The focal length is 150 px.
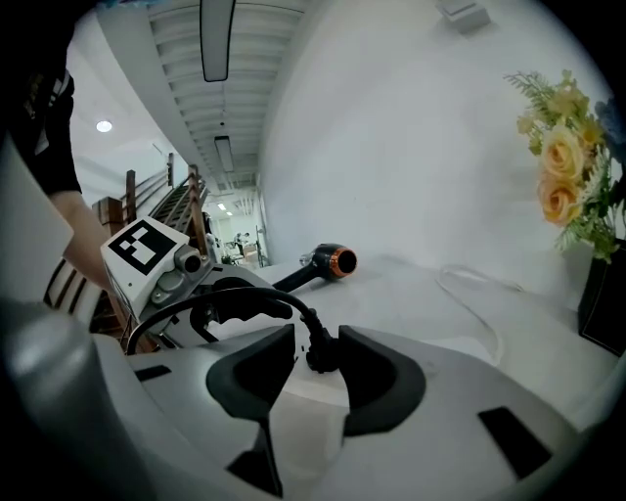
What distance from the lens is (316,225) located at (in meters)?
0.91

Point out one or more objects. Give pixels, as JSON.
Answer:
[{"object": "black plug", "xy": [319, 355]}]

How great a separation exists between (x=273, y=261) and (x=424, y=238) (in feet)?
10.45

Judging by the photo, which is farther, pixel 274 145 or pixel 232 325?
pixel 274 145

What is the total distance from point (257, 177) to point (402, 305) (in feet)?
13.23

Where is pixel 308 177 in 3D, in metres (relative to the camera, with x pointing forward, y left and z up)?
(0.870, 0.038, 0.469)

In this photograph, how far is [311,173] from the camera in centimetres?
82.2

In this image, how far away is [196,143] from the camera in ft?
6.01

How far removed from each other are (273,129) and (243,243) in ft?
11.28

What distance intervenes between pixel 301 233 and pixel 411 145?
3.180 feet

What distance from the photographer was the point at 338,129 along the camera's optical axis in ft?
1.68

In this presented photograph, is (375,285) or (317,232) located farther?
(317,232)

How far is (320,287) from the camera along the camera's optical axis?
347 mm

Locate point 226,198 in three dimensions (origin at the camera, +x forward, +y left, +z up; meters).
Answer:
(3.755, 2.539, 1.560)

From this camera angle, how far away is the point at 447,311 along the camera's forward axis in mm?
174

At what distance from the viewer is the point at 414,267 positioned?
0.35m

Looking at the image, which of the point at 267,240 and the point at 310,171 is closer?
the point at 310,171

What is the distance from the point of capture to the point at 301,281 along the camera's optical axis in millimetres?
336
